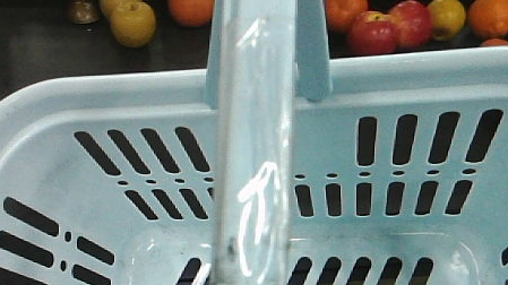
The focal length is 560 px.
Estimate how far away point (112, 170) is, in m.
0.293
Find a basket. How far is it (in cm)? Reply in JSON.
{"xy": [447, 283], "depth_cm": 31.2}
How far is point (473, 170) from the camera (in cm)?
27.9
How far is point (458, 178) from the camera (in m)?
0.282
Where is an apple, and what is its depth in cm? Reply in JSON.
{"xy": [371, 34], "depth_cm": 97.3}
